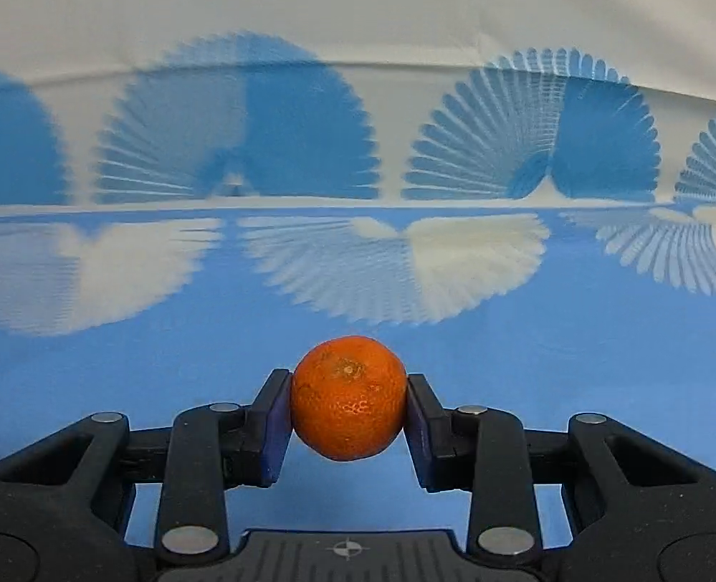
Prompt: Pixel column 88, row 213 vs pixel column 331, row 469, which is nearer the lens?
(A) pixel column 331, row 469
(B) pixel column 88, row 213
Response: A

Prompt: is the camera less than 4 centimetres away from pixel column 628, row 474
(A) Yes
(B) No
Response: B

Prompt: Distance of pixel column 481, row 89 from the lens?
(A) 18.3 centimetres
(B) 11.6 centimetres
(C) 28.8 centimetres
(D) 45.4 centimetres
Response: D

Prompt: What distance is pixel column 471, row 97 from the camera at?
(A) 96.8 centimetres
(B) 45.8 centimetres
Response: B

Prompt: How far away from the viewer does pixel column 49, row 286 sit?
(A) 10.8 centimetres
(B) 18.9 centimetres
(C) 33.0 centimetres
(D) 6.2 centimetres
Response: C

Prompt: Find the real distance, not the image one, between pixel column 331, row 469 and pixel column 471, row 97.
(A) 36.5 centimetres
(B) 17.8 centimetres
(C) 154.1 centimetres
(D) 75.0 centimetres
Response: A

